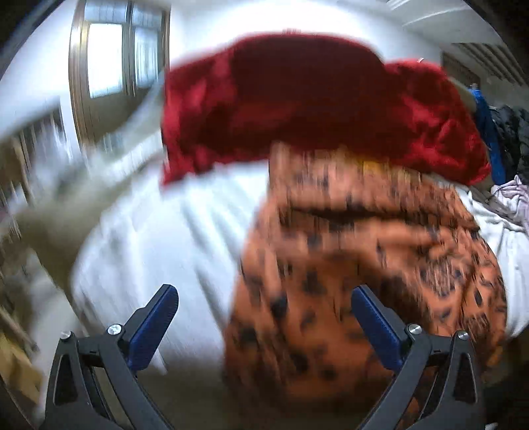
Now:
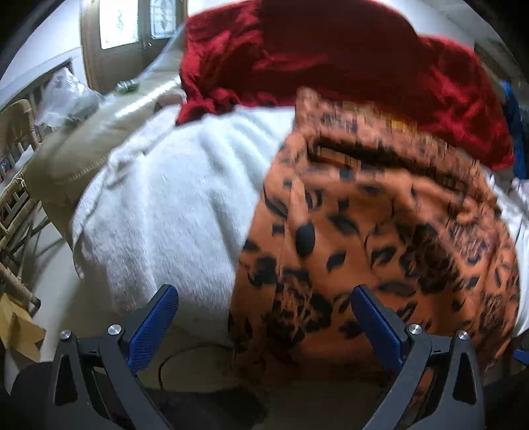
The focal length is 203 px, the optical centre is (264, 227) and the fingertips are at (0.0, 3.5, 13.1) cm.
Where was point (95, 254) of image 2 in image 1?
[99, 318]
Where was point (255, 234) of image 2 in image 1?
[238, 307]
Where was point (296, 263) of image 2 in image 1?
[273, 328]
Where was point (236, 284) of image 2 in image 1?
[226, 350]
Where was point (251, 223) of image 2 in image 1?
[234, 297]
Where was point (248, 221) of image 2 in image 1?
[231, 295]
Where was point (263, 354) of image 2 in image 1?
[254, 397]
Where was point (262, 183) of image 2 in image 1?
[239, 257]
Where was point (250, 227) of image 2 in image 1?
[233, 301]
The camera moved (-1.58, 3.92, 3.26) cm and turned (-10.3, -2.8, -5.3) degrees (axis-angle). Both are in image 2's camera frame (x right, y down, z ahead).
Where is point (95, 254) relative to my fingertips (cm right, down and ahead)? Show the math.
Match in image 1: (99, 318)
Lens distortion: too large to triangulate
Depth ≈ 20.5 cm
Right of the camera ≈ -23.1 cm
Down from the camera ≈ 3.6 cm
Offset = (right, down, depth) - fingertips = (-23.1, 3.6, 20.5) - (0.0, 3.5, 13.1) = (-23.1, 0.1, 7.4) cm
Between the fingers? no
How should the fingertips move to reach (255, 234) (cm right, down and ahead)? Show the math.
Match in image 1: (238, 307)
Lens distortion: too large to triangulate
Depth ≈ 20.0 cm
Right of the camera = (x - centre x) · depth / focal length = (255 - 264) · 20.0 / 203 = -0.9 cm
Down from the camera = (y - centre y) · depth / focal length = (234 - 227) · 20.0 / 203 = 0.7 cm
Offset = (right, down, depth) - fingertips = (-0.9, 0.7, 20.0) - (0.0, 3.5, 13.1) = (-0.9, -2.8, 6.9) cm
Between the fingers? no
